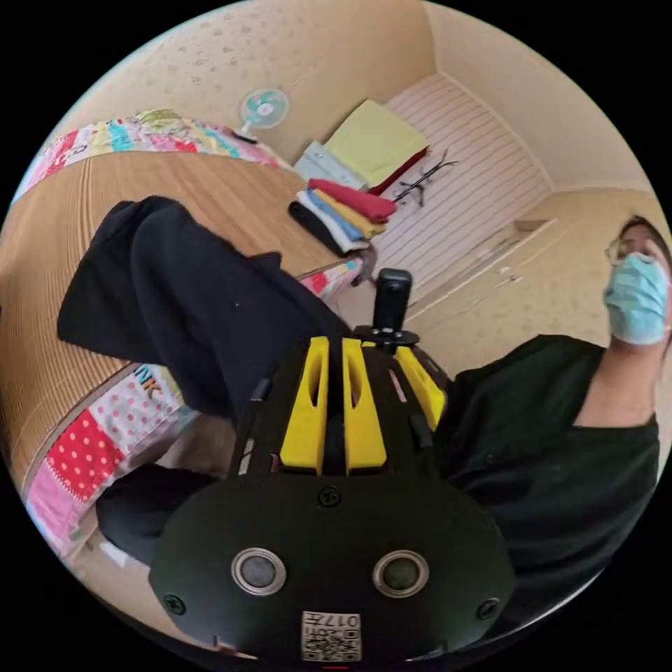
Question: Does the camera see the surface at <346, 200> from a shorter distance than the surface at <402, 195>?
A. Yes
B. No
Answer: A

Question: How far do you reckon the surface at <432, 215> is from the surface at <402, 195>?
A. 52.0 cm
B. 93.9 cm
C. 28.8 cm
Answer: A

Question: How far is the surface at <326, 281> to the surface at <330, 276>?
A. 4.7 cm
B. 9.5 cm
Answer: A

Question: How far does the camera sit from the surface at <432, 215>?
A. 225.3 cm
B. 375.0 cm
Answer: A

